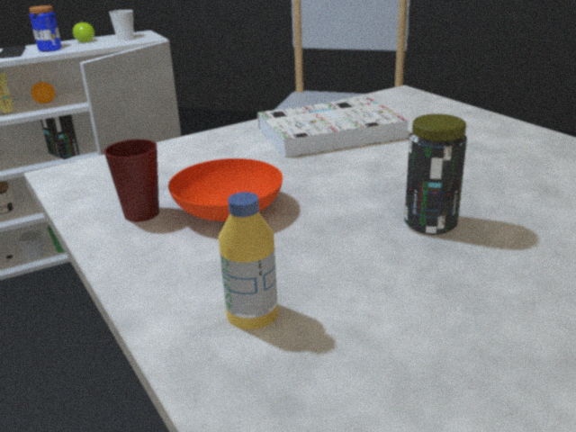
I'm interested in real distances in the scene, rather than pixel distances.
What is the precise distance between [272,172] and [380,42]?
1.388m

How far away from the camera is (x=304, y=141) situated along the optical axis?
1037 mm

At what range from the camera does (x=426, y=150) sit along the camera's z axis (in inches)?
28.57

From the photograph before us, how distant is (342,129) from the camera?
3.467 ft

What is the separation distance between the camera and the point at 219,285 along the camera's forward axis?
694mm

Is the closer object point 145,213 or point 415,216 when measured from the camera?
point 415,216

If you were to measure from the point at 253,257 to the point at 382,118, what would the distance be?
1.987ft

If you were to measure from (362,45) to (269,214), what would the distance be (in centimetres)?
145.4

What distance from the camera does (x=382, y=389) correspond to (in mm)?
536

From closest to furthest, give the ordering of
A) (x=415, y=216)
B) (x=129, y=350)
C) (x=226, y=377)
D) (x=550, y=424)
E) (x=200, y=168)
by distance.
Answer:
1. (x=550, y=424)
2. (x=226, y=377)
3. (x=129, y=350)
4. (x=415, y=216)
5. (x=200, y=168)

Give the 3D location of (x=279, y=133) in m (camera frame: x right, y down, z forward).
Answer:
(-0.015, -0.146, 1.048)

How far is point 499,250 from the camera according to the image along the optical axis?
739 millimetres

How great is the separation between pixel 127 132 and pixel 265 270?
1.435 metres

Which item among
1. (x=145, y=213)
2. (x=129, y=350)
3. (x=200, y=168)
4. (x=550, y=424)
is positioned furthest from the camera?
(x=200, y=168)

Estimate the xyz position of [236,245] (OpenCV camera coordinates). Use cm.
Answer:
(-5.1, 2.9, 57.6)

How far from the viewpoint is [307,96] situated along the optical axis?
7.290 feet

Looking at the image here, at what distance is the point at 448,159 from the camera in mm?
725

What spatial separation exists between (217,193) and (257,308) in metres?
0.332

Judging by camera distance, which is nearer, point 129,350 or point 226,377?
point 226,377

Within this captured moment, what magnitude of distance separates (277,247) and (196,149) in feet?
1.288

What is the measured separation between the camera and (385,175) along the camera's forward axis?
957mm

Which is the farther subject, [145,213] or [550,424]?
[145,213]

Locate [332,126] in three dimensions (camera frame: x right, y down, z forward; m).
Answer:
(0.081, -0.163, 1.072)
